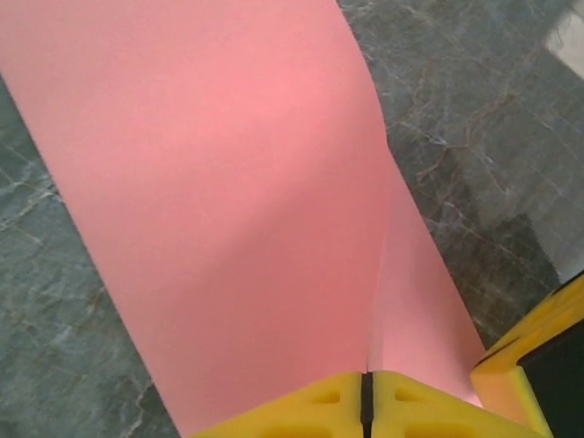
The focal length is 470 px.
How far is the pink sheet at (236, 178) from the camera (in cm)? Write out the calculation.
Physical size ≈ 9.9 cm
Edge pixels: (89, 252), (379, 108)
Size in the image = √((379 − 89)² + (252 − 108)²) = 324 px
Depth = focal length × physical size ÷ size in the image = 470 × 9.9 ÷ 324 = 14.4 cm
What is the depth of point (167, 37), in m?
0.141
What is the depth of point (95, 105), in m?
0.133
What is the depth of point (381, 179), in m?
0.157
